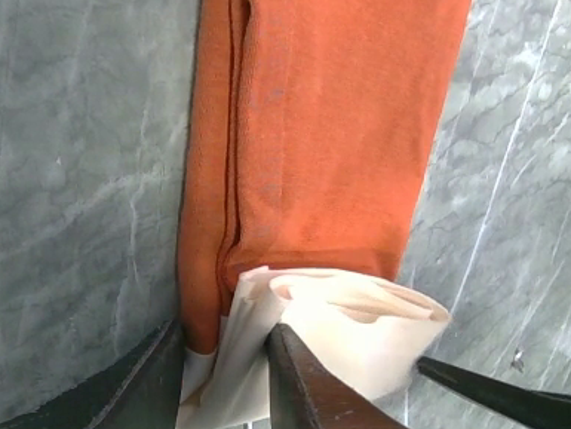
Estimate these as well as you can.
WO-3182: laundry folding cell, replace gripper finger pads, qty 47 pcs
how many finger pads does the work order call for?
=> The work order calls for 47 pcs.
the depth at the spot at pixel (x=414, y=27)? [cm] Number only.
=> 16.9
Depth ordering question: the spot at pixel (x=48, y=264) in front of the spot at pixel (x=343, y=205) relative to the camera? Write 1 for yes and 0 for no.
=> 1
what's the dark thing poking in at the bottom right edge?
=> It looks like one of the gripper's dark fingers.
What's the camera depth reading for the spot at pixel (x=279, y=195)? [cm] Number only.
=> 14.7
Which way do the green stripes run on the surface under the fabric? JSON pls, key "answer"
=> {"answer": "There are no green stripes; the surface is grey with a marbled pattern and pale veins."}
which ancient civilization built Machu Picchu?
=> Machu Picchu was built by the Inca in the 15th century.
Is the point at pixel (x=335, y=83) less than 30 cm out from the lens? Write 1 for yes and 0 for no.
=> 1
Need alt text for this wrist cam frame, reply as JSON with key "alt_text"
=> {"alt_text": "Dark gripper fingers at a folded two-tone fabric item lying on a grey marbled surface"}
